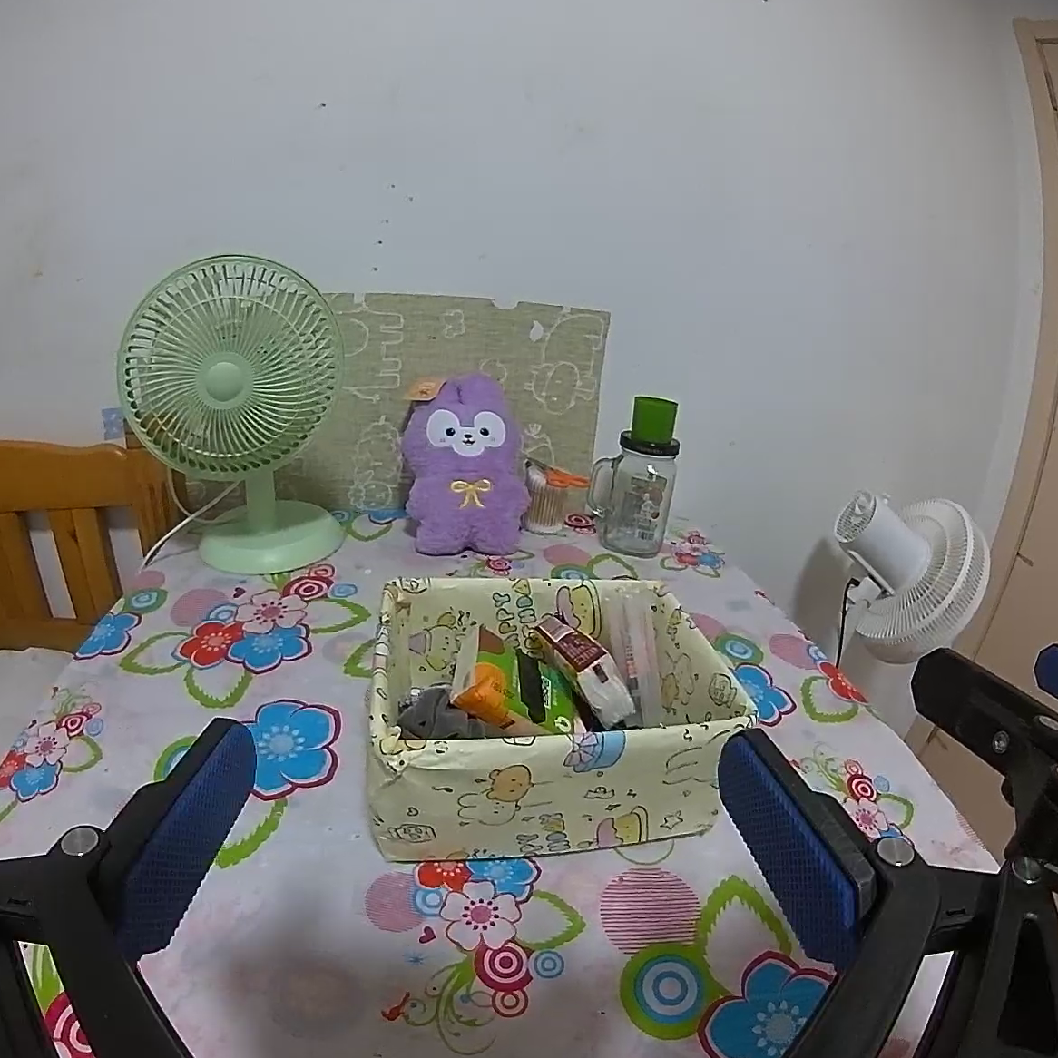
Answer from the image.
Q: Is it false that the green desk fan sits left of the photo's centre?
A: no
Q: If the purple plush toy tows the green desk fan behind it, which way is the pair heading in the image, left or right?
A: right
Q: If you set aside whichever of the purple plush toy and the green desk fan is farther from the camera, is the purple plush toy what remains?
A: no
Q: Moving the purple plush toy and the green desk fan only sideways so that one eclipses the other as seen from the camera, which does the eclipsing, the green desk fan or the purple plush toy?
A: the green desk fan
Q: Sweeping the gripper from the image's right edge toward its left edge, which object does it meet first, the purple plush toy or the green lid?
A: the green lid
